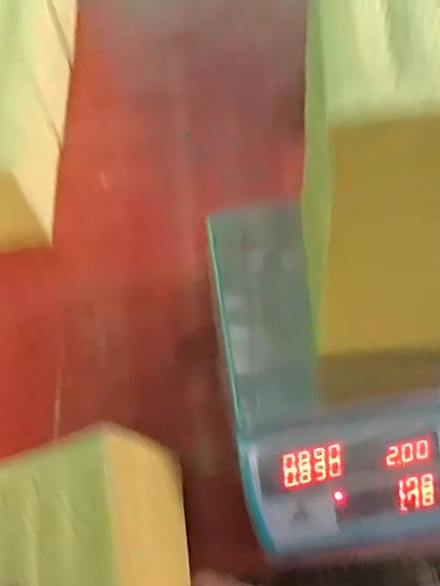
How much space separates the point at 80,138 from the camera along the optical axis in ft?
2.567

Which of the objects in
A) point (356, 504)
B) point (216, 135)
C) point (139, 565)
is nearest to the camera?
point (139, 565)

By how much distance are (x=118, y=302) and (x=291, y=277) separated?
22.1cm

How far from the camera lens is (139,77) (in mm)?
841

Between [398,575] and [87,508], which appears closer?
[87,508]

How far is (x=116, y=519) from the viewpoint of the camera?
378 millimetres

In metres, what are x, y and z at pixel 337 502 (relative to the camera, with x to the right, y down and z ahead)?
(0.098, 0.174, 0.437)

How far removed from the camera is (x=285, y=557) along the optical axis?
43.0 cm

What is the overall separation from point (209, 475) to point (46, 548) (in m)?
0.187

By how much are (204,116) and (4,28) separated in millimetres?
253

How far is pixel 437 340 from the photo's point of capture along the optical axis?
17.23 inches

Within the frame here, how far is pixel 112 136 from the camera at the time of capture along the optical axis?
782mm

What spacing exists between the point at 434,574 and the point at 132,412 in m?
0.653

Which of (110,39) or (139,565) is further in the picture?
(110,39)

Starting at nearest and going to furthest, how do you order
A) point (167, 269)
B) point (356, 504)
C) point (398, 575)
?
point (356, 504) < point (167, 269) < point (398, 575)

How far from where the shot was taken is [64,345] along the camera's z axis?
610 mm

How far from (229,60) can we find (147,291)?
38.3 cm

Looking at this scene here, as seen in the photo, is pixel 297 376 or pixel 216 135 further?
pixel 216 135

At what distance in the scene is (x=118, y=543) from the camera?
1.221 ft

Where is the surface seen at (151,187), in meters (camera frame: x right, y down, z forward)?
(-0.083, -0.124, 0.741)

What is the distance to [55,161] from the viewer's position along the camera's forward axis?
75.4cm

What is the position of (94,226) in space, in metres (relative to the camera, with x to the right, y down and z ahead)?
(-0.150, -0.074, 0.712)

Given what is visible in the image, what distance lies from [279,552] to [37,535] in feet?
0.624
